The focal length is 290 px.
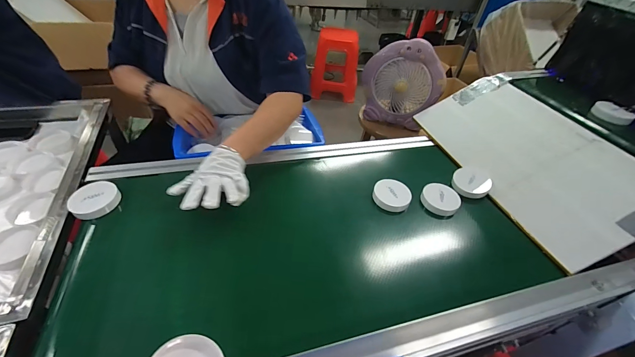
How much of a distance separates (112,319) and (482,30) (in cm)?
259.1

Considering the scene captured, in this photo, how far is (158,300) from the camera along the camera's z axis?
411mm

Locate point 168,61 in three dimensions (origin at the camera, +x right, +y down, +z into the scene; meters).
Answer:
(-0.364, -0.286, 0.722)

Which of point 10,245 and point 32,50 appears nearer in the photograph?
point 10,245

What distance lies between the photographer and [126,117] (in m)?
1.403

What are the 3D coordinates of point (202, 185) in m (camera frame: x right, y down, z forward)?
(-0.197, 0.012, 0.509)

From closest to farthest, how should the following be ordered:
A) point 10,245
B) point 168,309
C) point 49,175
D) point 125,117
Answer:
point 168,309, point 10,245, point 49,175, point 125,117

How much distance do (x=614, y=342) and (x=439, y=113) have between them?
1.914 ft

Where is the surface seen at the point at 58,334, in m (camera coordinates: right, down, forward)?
(-0.343, 0.207, 0.397)

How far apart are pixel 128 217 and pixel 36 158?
31.2 cm

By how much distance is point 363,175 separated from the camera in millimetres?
654

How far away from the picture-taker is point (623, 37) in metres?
0.702

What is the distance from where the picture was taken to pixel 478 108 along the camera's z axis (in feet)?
2.392

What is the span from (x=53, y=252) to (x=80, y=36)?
158.3cm

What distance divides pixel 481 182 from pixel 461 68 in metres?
2.069

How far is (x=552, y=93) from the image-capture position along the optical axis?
2.833ft

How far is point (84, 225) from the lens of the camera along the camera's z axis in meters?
0.524

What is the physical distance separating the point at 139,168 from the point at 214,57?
0.997ft

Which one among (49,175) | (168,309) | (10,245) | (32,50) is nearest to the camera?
(168,309)

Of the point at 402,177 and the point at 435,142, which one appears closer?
the point at 402,177

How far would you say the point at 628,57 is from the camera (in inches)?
27.52

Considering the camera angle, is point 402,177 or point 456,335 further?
point 402,177

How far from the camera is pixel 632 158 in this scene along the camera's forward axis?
0.564m
